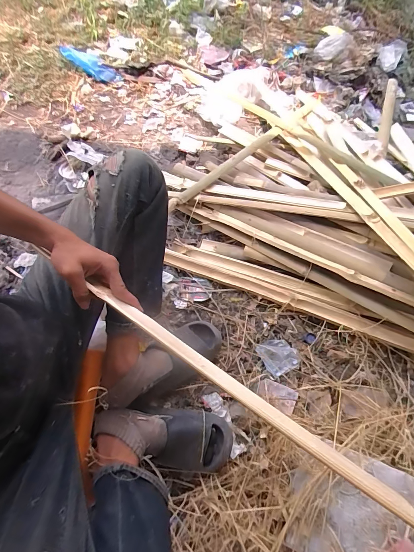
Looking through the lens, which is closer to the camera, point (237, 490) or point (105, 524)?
point (105, 524)

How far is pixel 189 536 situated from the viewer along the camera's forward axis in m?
0.581

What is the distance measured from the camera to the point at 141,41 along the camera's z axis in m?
1.297

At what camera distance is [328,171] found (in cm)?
93.2

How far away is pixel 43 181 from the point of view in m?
0.965

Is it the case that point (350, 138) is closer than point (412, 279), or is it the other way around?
point (412, 279)

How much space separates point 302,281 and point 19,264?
796 millimetres

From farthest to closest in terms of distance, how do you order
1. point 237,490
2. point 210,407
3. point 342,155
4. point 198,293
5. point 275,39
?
point 275,39, point 342,155, point 198,293, point 210,407, point 237,490

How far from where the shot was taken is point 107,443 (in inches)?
22.02

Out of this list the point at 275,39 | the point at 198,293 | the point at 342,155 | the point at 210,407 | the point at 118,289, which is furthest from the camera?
the point at 275,39

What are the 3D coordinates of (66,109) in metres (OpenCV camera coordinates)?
(-0.519, -0.617, 1.103)

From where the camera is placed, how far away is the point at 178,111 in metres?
1.157

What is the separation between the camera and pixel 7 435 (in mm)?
374

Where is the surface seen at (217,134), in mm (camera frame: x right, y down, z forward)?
(37, -511, 1080)

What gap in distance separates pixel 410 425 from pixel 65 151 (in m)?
1.247

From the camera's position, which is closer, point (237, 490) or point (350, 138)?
point (237, 490)

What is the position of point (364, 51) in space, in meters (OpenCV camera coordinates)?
(0.683, -0.972, 1.289)

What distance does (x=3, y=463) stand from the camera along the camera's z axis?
373 millimetres

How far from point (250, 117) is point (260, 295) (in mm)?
758

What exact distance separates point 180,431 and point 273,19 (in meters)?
1.772

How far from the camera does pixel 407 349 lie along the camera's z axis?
2.424 feet

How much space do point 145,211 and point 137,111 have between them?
2.585 feet

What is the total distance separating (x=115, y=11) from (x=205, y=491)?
1822mm
